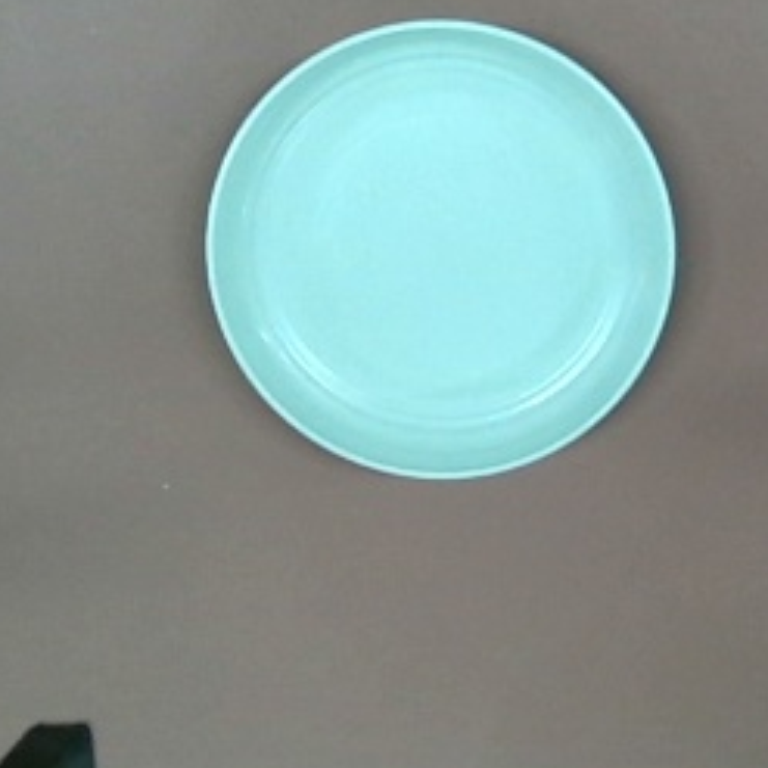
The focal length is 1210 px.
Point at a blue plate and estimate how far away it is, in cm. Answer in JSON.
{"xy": [439, 222], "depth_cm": 52.8}
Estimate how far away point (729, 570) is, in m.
0.577
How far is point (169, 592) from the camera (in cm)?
57.3
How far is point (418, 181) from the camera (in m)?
0.523
